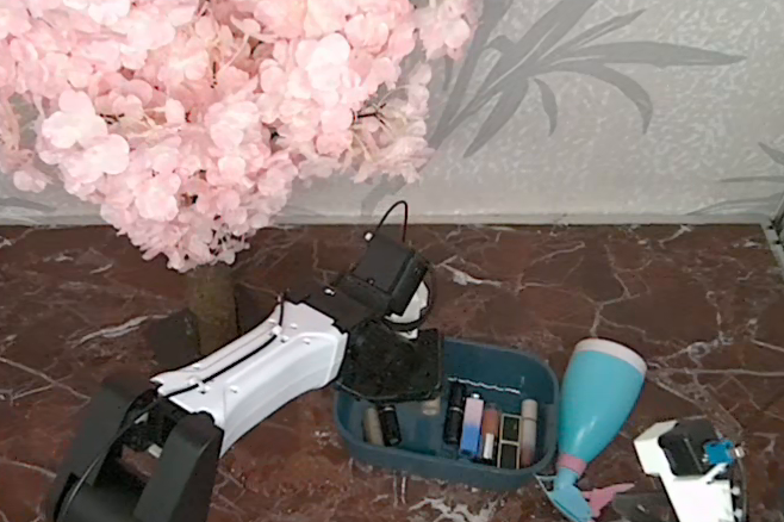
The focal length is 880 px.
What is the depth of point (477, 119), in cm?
115.2
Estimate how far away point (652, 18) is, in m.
1.04
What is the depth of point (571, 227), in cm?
124.0
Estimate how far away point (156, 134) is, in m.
0.62
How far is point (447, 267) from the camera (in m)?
1.19
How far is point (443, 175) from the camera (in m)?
1.22
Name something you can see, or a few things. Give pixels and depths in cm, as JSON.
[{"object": "pink cherry blossom tree", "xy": [193, 31], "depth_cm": 68.0}]
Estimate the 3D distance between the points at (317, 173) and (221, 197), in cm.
9.3
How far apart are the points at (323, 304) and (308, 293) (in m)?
0.02
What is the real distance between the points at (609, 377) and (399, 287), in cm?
32.1
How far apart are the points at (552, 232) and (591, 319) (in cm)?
15.7
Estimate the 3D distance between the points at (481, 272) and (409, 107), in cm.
44.6
